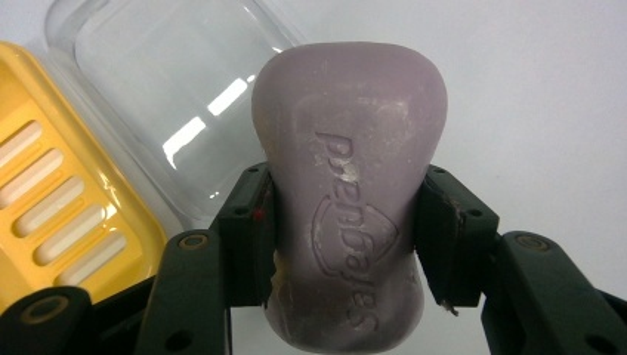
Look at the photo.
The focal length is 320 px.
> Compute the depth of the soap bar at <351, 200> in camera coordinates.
About 80 mm
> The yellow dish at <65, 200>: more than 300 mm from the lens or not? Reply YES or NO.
NO
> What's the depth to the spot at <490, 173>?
About 163 mm
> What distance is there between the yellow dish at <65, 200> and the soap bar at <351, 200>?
About 152 mm
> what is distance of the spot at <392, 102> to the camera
About 73 mm
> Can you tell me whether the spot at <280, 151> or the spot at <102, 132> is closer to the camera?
The spot at <280, 151>
